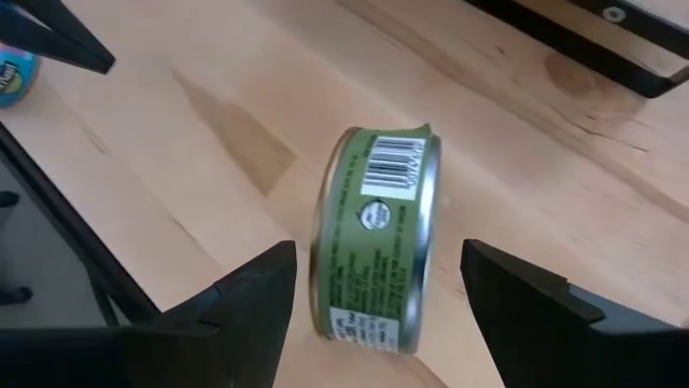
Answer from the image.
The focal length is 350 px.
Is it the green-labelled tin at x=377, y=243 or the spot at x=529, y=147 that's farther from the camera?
The spot at x=529, y=147
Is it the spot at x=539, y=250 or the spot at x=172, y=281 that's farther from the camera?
The spot at x=172, y=281
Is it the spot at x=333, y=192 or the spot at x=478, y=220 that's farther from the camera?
The spot at x=478, y=220
